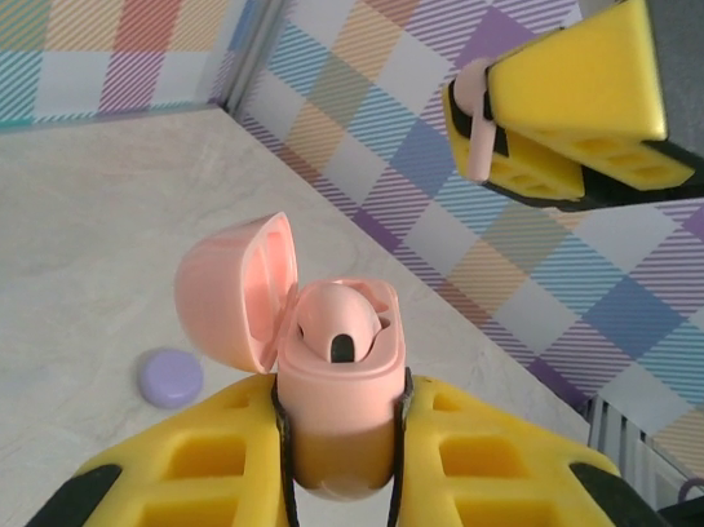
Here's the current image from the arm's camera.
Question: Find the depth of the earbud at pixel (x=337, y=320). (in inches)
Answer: 3.0 inches

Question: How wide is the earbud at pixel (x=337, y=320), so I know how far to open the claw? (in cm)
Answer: 1.4 centimetres

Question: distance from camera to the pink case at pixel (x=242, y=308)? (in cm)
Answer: 7.7 centimetres

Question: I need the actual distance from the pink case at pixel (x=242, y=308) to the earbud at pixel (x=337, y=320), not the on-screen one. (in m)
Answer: 0.015 metres

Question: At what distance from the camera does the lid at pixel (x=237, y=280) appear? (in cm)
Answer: 7.7 centimetres

